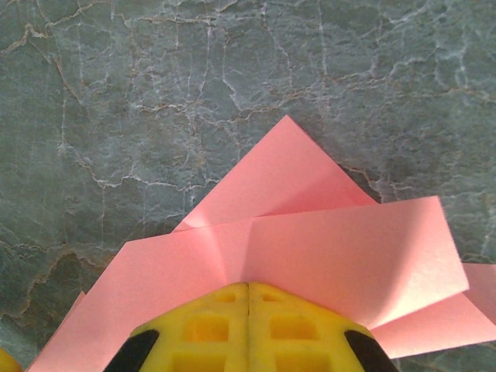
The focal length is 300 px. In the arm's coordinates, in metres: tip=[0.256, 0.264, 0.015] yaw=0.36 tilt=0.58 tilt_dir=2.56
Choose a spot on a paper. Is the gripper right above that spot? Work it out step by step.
Paper: pixel (310, 248)
Spot straight below the gripper: (253, 296)
Offset right in the image ≈ 0.019 m
Offset up in the image ≈ 0.020 m
Image right, in the arm's axes = (cos(yaw), sin(yaw)) = (cos(0.36), sin(0.36)) = (0.936, 0.352)
Image up, in the arm's axes = (-sin(yaw), cos(yaw)) = (-0.352, 0.936)
Move = offset right × image right + offset up × image up = 0.019 × (0.936, 0.352) + 0.020 × (-0.352, 0.936) = (0.011, 0.025) m
New position = tip + move = (0.256, 0.264) + (0.011, 0.025) = (0.267, 0.289) m
Distance to move = √(0.011² + 0.025²) = 0.027 m
Lined up (within 0.02 m)? 0.027 ≥ 0.02, so no
